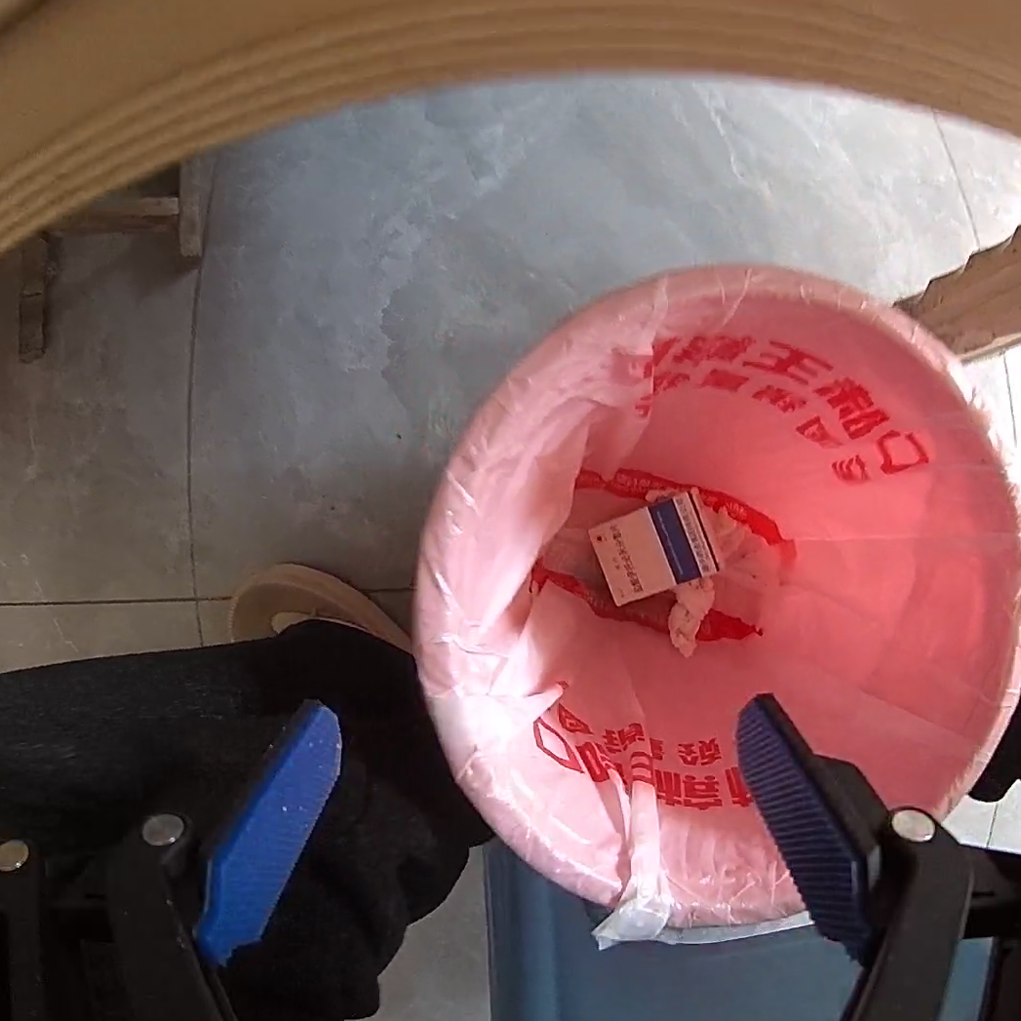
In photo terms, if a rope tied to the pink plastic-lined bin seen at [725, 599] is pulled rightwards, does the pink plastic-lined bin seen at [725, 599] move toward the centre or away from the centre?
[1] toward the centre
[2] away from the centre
[2]
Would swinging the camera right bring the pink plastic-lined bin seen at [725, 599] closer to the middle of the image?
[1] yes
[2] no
[1]
